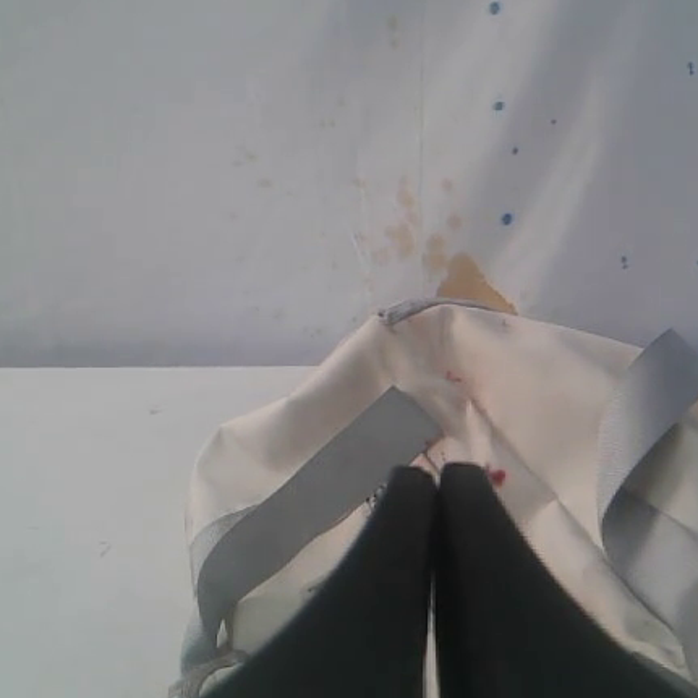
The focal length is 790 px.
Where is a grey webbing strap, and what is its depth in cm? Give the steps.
Pixel: (392, 429)
Edges: (198, 610), (412, 398)
Size in pixels = sqrt((412 - 198)**2 + (610 - 398)**2) = 301 px
Physical size ~ 15.7 cm
Distance from the camera = focal length * physical size / size in pixels = 790 * 15.7 / 301 = 41.2 cm
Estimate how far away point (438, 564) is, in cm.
9.7
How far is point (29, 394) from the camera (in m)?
0.750
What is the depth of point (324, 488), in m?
0.438
